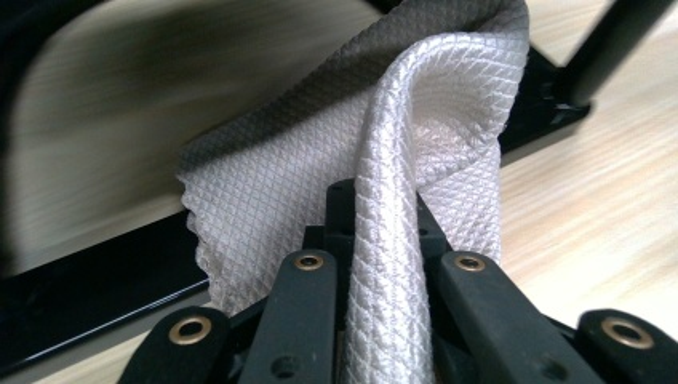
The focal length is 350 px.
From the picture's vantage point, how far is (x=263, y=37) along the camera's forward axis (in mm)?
180

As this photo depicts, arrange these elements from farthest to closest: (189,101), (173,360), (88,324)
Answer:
1. (189,101)
2. (88,324)
3. (173,360)

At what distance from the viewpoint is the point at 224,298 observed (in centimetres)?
9.4

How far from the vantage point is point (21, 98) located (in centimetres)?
15.4

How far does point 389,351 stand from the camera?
6.3 cm

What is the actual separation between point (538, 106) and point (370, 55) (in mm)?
76

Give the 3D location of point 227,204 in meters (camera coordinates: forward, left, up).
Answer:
(0.115, 0.037, -0.004)

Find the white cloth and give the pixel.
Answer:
(416, 160)

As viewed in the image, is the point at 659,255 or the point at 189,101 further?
the point at 189,101

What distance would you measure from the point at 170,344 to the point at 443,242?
5.8 cm

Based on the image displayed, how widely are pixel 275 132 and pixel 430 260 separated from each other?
84mm

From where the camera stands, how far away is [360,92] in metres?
0.14

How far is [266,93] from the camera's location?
159 millimetres

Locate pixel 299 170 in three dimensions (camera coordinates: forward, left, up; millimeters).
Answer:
(124, 14, 8)

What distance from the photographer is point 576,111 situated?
0.15 m

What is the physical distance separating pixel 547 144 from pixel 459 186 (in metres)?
0.06

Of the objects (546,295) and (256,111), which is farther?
(256,111)

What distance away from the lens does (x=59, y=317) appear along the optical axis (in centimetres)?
10.6
